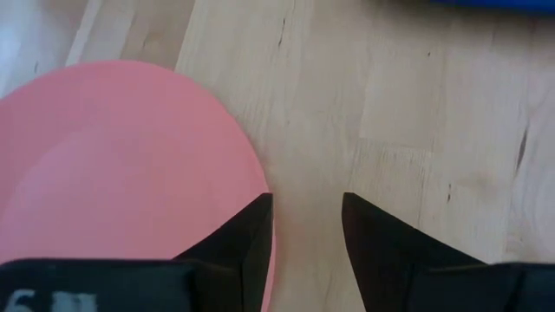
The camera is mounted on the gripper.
Q1. Estimate depth: pixel 153,208. (Unit: inches)
A1. The depth of pixel 153,208 is 8 in.

Q2. I'd like the distance from the camera to pixel 80,252. (Unit: inches)
A2. The estimated depth of pixel 80,252 from the camera is 8 in.

Q3. Which has more distance from the camera: pixel 260,284 or pixel 484,253?
A3. In this photo, of pixel 484,253 and pixel 260,284, the more distant one is pixel 484,253.

Q4. Straight-line distance, pixel 484,253 to pixel 107,56? (Unit: inches)
A4. Measured point to point, pixel 484,253 and pixel 107,56 are 12 in apart.

Q5. Tell me how far into the scene pixel 107,56 sits, measured from the camera. (Unit: inches)
A5. The camera sees pixel 107,56 at a depth of 9 in.

Q6. Is pixel 138,165 at less than 4 in from the camera?
A6. nope

Q7. I'd like the distance from the camera to pixel 126,118. (Unit: inches)
A7. Pixel 126,118 is at a depth of 8 in.

